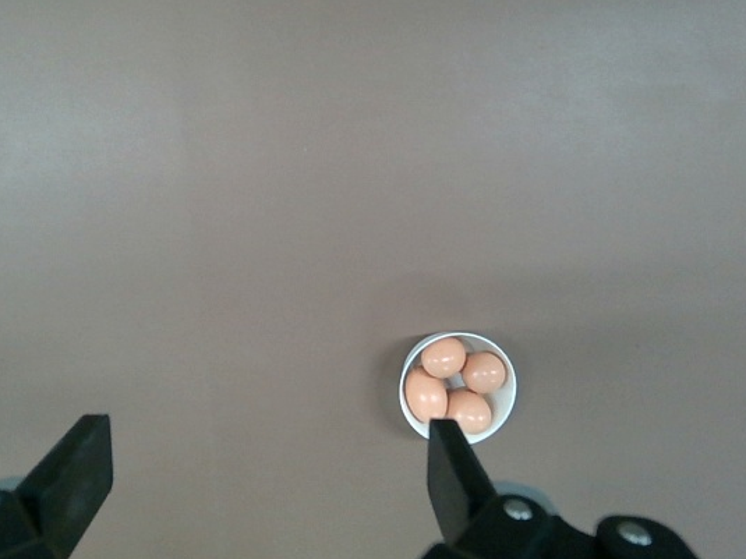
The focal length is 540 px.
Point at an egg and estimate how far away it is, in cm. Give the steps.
Location: (444, 356)
Edges: (424, 368), (463, 349)
Span in the image = sqrt((463 - 424)^2 + (368 - 349)^2) = 43 px
Real span ≈ 4.5 cm
Depth = focal length * real span / span in the image = 540 * 4.5 / 43 = 56.5 cm
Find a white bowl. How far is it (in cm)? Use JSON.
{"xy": [499, 399], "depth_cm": 54.6}
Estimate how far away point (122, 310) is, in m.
0.575
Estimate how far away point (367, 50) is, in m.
0.551
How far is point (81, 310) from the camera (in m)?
0.574
